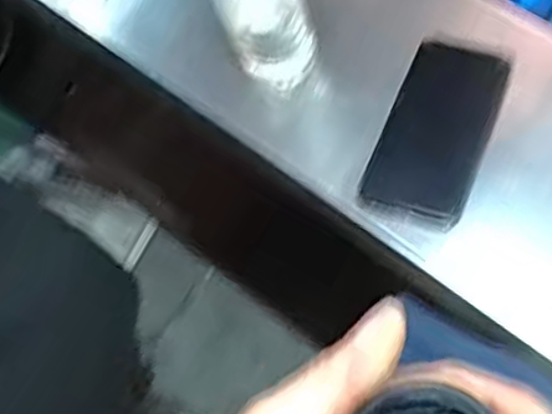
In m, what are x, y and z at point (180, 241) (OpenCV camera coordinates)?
(-0.171, 0.071, 1.592)

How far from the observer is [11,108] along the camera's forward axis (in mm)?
1998

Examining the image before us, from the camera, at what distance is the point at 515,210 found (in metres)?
0.562

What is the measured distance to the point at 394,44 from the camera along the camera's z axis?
70.4 cm

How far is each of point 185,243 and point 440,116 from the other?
1.019 meters

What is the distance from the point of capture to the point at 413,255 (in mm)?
569

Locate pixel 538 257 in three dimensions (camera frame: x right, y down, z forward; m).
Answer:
(0.193, 0.036, 0.543)

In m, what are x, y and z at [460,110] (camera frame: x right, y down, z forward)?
(0.149, -0.078, 0.612)

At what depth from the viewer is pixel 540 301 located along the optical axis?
53.1cm

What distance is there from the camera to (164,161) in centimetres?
154.9

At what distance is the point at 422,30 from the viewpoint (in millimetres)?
706

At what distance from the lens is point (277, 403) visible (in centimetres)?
26.8

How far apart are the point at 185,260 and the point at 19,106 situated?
2.139 ft

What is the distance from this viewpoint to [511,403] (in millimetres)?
258
